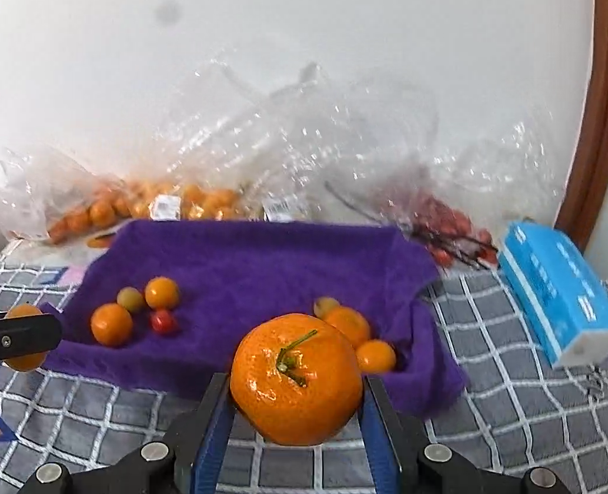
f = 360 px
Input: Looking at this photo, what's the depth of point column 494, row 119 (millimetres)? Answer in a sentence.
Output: In this image, the depth of point column 494, row 119 is roughly 474 mm.
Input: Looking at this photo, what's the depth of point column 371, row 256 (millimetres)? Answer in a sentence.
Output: In this image, the depth of point column 371, row 256 is roughly 396 mm.
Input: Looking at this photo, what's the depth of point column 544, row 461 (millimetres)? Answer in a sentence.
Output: In this image, the depth of point column 544, row 461 is roughly 192 mm.
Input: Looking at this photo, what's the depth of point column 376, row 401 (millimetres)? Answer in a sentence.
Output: In this image, the depth of point column 376, row 401 is roughly 94 mm.
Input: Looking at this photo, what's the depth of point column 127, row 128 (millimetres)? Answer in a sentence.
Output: In this image, the depth of point column 127, row 128 is roughly 507 mm.
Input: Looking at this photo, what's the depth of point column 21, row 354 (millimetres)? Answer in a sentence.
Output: In this image, the depth of point column 21, row 354 is roughly 126 mm.
